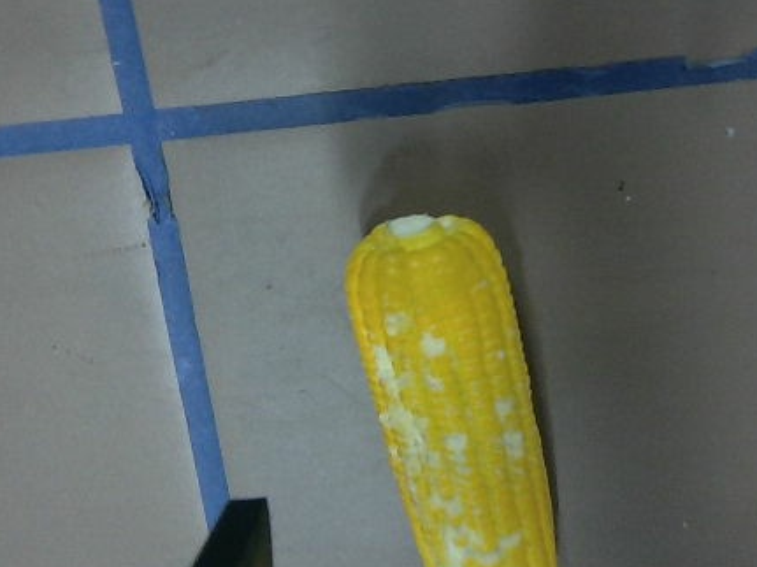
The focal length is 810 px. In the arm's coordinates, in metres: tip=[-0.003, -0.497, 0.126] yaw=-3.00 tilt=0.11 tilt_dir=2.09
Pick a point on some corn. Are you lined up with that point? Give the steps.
Corn: at (455, 430)
Spot straight below the gripper: (483, 369)
Offset right in the picture ≈ -0.009 m
Offset up in the picture ≈ -0.018 m
Picture right, in the arm's axes = (cos(yaw), sin(yaw)) = (cos(-3.00), sin(-3.00)) = (-0.990, -0.141)
Picture up, in the arm's axes = (-sin(yaw), cos(yaw)) = (0.141, -0.990)
Move = offset right · picture right + offset up · picture up = -0.009 · (-0.990, -0.141) + (-0.018) · (0.141, -0.990) = (0.006, 0.019) m
Target = tip + move = (-0.003, -0.497) + (0.006, 0.019) = (0.003, -0.478) m
Length of the move = √(0.006² + 0.019²) = 0.01992 m
Lined up (within 0.02 m)? 0.01992 < 0.02, so yes
